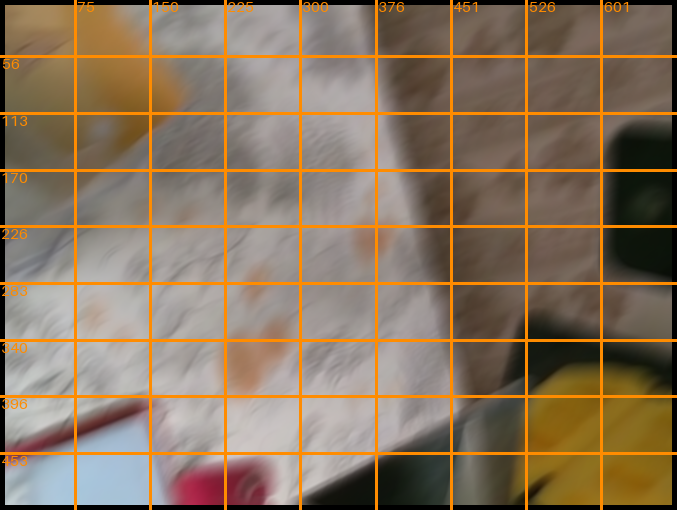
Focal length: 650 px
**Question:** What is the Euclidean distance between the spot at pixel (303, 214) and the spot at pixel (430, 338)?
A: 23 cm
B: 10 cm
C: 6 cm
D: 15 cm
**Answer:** A

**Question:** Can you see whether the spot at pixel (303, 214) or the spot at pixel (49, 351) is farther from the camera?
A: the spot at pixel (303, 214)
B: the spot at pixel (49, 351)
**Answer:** A

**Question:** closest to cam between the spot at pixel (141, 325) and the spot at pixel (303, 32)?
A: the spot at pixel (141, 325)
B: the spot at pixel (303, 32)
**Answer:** A

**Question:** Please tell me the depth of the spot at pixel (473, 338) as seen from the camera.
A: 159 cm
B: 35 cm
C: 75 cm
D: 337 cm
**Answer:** C

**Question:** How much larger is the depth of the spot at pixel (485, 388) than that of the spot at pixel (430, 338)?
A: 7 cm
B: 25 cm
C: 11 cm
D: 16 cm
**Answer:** C

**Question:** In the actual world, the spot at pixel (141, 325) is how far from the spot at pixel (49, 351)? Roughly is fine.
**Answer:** 5 cm

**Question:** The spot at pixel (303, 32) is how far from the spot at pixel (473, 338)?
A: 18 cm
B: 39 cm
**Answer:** B

